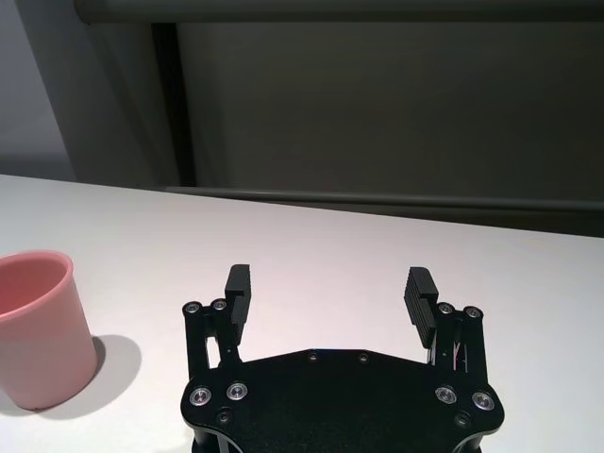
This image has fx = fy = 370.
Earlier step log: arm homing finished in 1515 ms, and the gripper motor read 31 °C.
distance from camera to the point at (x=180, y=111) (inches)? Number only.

36.2

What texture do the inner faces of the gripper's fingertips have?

They have a ribbed texture with rows of fine ridges.

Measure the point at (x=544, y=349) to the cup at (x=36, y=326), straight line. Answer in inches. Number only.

13.5

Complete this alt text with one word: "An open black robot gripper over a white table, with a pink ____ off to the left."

Cup

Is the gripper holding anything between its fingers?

No, it's empty.

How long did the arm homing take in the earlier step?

The arm homing took 1515 ms.

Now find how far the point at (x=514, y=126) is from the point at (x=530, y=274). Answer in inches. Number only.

23.1

